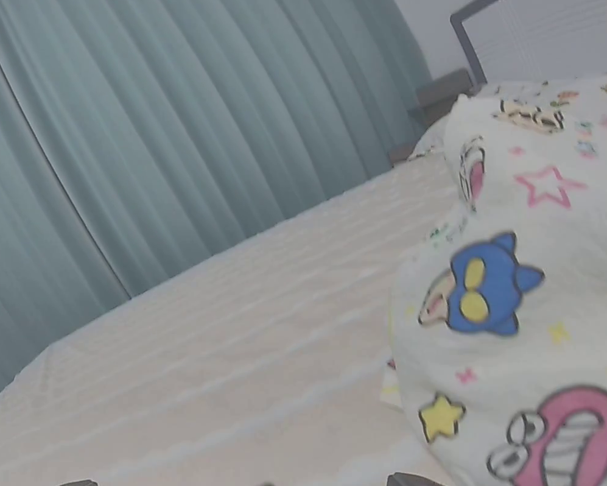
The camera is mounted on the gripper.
1. how far away is the spot at (43, 196) from the camera in this shot
a. 0.4 m
b. 0.3 m
c. 1.2 m
d. 0.7 m
c. 1.2 m
2. Estimate the real-world distance between the spot at (63, 152) and the spot at (223, 73).
a. 3.4 m
b. 7.1 m
c. 1.6 m
d. 0.8 m
d. 0.8 m
3. Work out how far the spot at (91, 299) is from the camera's viewpoint.
a. 1.3 m
b. 3.8 m
c. 2.6 m
d. 1.8 m
a. 1.3 m
4. How far does the camera sit from the spot at (207, 306)? No need to be exact.
0.5 m.
5. Could you estimate how much farther the spot at (400, 108) is from the camera than the spot at (223, 73)?
a. 0.4 m
b. 0.2 m
b. 0.2 m
6. Compute the norm of the vector from the spot at (400, 108) to the spot at (43, 196).
a. 1.1 m
b. 1.7 m
c. 2.5 m
b. 1.7 m
7. How far away does the spot at (238, 73) sit from the point where this was shot?
a. 2.0 m
b. 1.3 m
b. 1.3 m
